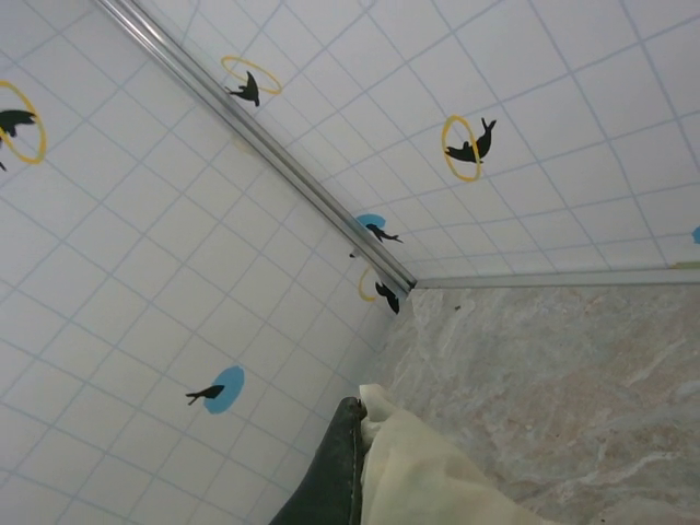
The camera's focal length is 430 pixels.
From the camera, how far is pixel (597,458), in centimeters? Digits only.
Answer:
43.1
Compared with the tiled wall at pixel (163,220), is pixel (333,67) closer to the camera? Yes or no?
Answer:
Yes.
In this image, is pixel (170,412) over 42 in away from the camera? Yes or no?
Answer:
No.
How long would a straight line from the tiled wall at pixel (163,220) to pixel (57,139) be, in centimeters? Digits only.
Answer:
17.8
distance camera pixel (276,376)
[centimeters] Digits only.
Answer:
76.6
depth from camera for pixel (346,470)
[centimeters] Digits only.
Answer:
6.3
